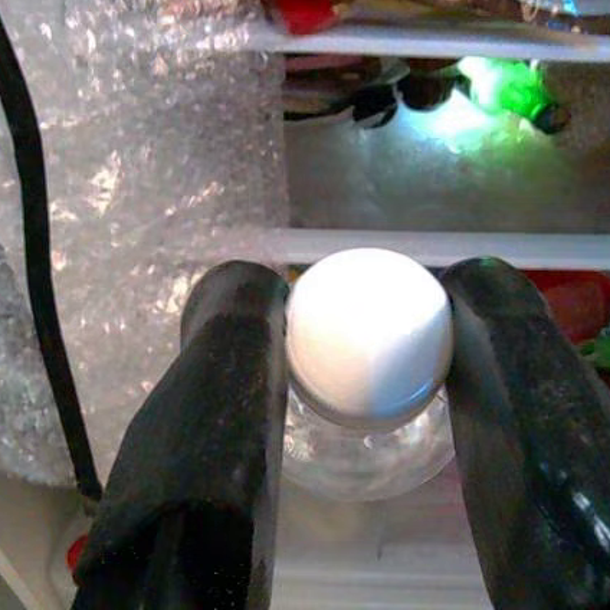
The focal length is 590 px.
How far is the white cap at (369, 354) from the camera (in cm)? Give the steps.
Actual size ≈ 2.7 cm
Edges: (369, 249), (369, 426)
Apparent size = 426 - 249 = 177 px
Distance from the camera = focal length * actual size / apparent size = 590 * 2.7 / 177 = 9.0 cm
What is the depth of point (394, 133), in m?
0.629
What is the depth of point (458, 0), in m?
0.305
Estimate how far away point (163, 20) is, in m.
0.284
